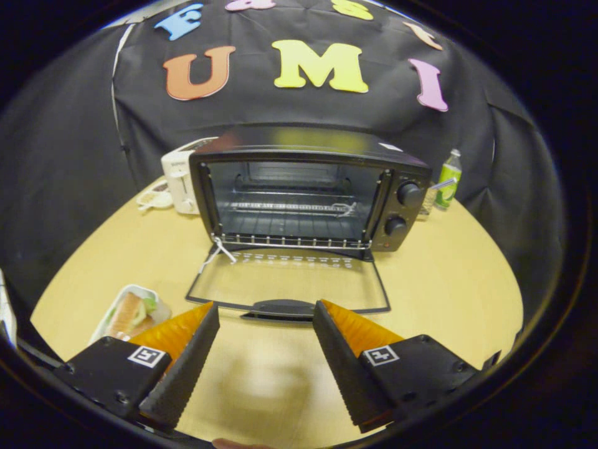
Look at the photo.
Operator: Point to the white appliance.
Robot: (x=180, y=178)
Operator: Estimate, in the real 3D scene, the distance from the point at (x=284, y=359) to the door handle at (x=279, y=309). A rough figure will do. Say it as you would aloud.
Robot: eight centimetres
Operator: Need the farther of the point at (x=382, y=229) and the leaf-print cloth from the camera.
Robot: not visible
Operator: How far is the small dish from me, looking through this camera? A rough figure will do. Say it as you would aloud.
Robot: forty-five centimetres
